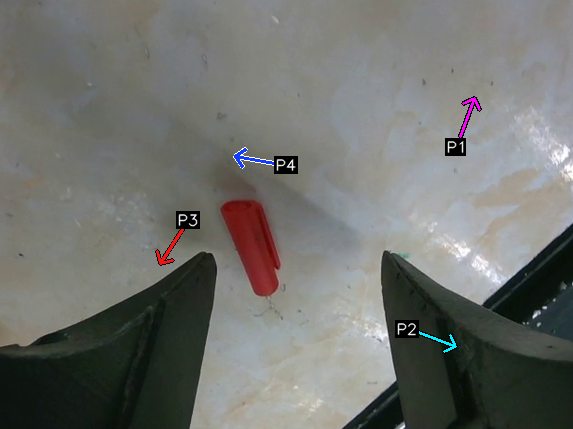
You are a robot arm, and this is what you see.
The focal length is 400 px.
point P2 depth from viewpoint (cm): 8.1
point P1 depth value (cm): 14.5
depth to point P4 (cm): 14.5
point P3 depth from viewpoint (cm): 16.3
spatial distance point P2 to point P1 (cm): 10.1
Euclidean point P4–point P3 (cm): 5.5
